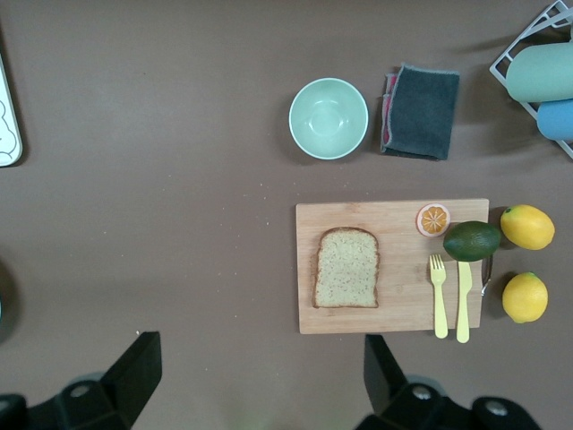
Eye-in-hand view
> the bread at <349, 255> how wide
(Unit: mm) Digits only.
103
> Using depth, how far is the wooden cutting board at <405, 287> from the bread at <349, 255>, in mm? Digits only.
124
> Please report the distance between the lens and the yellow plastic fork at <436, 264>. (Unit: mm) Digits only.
594
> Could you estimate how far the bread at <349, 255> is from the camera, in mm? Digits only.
580
